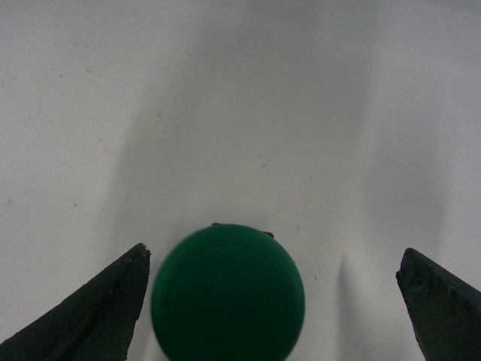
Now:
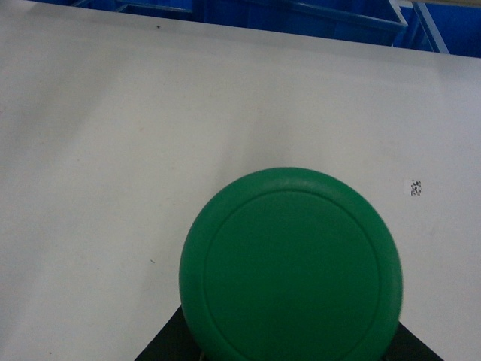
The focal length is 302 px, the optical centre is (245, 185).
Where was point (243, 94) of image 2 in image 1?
[227, 99]
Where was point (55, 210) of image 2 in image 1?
out of view
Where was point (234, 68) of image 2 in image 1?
[213, 21]
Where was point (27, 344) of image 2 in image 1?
out of view
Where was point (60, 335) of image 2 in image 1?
out of view
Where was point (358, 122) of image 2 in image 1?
[466, 185]
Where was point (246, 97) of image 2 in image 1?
[235, 108]
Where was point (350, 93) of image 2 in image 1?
[458, 102]
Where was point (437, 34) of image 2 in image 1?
out of view
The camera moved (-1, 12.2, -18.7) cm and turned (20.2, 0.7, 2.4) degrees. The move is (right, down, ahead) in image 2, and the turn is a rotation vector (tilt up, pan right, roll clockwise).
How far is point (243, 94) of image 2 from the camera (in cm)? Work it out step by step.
Match in image 1: (227, 99)
Lens distortion: small
Corrected for the turn = (227, 99) rotated by (-20.2, -0.7, -2.4) degrees = (223, 209)
Disparity in y = 209 − 94 = 115 px
Pixels from centre = 209 − 185 = 24 px
Depth = (focal length × move down − pixels from centre × move ahead) ÷ disparity = (302 × 12.2 − 24 × (-18.7)) ÷ 115 = (3684.4 − (-448.8)) ÷ 115 = 4133.2 ÷ 115 = 35.9 cm
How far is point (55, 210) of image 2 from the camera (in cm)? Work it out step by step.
Match in image 1: out of view, so can't triangulate
Depth by eye ≈ 27.1 cm
